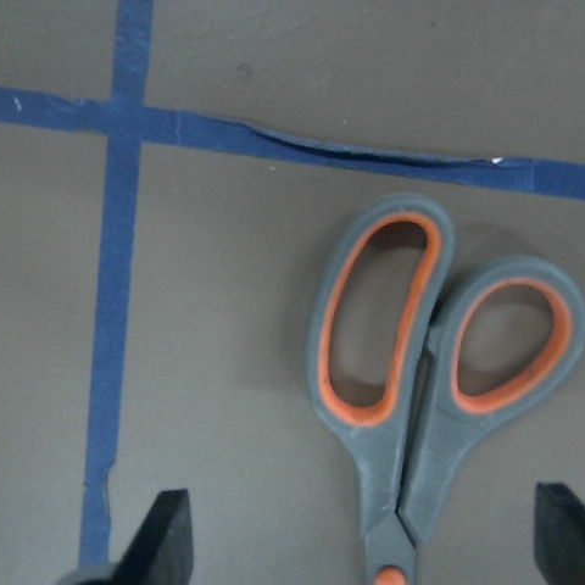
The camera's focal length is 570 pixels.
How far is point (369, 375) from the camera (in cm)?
17.5
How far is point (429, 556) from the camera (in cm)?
18.5
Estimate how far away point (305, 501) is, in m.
0.183
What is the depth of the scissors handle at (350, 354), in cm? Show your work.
Actual size ≈ 3.3 cm
Endpoints: (307, 345), (415, 370)
Apparent size = √((415 − 307)² + (370 − 345)²) = 111 px
Depth = focal length × actual size / apparent size = 570 × 3.3 / 111 = 16.9 cm
